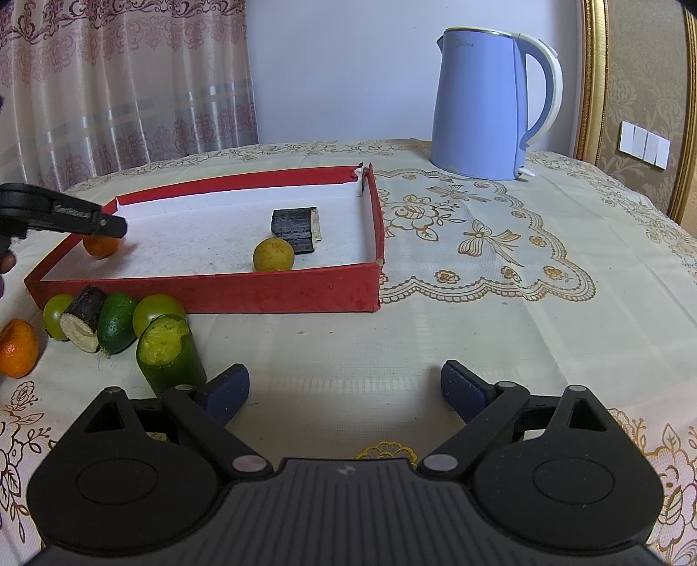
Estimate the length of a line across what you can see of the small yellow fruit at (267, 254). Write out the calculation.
Actual span ≈ 2.9 cm
Opposite edges: (253, 254), (294, 254)
Span in pixels = 294 - 253 = 41 px
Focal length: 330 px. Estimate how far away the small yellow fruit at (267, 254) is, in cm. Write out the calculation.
Depth = focal length × actual span / span in pixels = 330 × 2.9 / 41 = 23.3 cm
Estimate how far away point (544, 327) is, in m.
0.181
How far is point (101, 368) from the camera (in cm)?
15.9
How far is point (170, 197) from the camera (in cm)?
33.3
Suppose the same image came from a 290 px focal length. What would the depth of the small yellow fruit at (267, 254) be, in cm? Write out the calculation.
Depth = focal length × actual span / span in pixels = 290 × 2.9 / 41 = 20.5 cm
